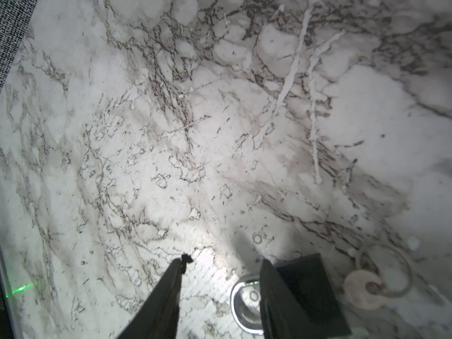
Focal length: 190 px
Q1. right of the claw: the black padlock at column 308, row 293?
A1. yep

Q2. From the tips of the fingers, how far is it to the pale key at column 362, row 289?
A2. 68 mm

